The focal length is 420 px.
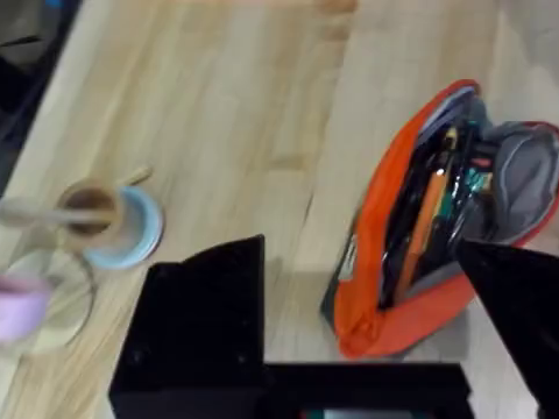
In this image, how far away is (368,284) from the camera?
0.939 ft

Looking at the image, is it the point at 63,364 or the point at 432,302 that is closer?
the point at 432,302

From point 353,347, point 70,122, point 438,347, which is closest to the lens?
point 353,347

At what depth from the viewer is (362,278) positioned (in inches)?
11.62

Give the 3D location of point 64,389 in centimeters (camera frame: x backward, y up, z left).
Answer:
(-37.8, -16.4, 19.6)

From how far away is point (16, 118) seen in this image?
143.0 centimetres

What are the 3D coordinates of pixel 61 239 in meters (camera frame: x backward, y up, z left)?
(-0.416, -0.030, 0.218)

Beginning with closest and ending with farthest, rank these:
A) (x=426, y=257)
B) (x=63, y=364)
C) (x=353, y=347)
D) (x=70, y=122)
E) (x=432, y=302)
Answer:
(x=432, y=302), (x=353, y=347), (x=426, y=257), (x=63, y=364), (x=70, y=122)

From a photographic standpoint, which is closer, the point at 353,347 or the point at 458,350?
the point at 353,347

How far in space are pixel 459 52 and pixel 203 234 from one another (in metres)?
0.30

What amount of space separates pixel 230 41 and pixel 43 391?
390 millimetres

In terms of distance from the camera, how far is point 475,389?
0.34 metres

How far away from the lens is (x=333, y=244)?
38.2cm

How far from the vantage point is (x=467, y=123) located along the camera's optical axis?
360 mm

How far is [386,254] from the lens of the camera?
329 mm

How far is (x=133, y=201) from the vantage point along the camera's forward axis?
383 mm

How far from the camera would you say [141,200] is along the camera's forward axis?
1.312 ft

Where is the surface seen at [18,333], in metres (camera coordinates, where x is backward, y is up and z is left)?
(-0.298, -0.089, 0.188)

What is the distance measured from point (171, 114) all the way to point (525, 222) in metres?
0.33

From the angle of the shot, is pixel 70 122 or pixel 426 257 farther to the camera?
pixel 70 122

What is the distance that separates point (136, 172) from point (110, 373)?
0.19 metres

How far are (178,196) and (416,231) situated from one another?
222 mm

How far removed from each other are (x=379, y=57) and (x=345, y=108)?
6.4 cm
